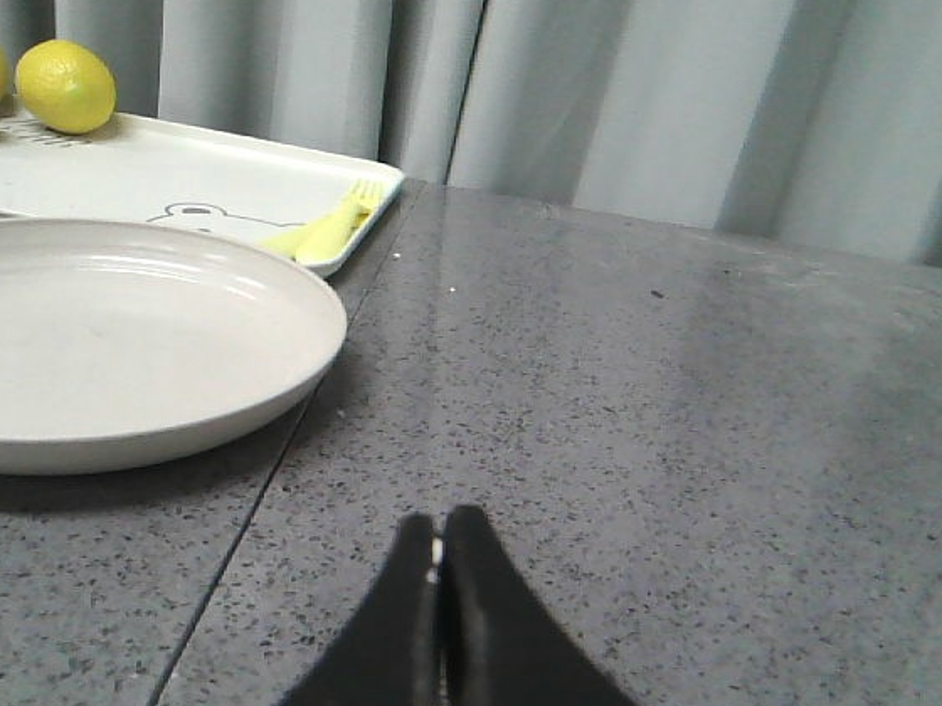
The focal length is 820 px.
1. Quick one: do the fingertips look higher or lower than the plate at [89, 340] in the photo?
lower
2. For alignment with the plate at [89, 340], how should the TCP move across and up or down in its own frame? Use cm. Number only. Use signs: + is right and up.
(-14.1, -4.3)
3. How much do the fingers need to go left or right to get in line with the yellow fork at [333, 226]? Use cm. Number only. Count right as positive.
-6.2
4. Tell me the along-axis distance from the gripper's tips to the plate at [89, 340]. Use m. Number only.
0.216
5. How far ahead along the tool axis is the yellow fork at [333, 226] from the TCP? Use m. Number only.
0.378
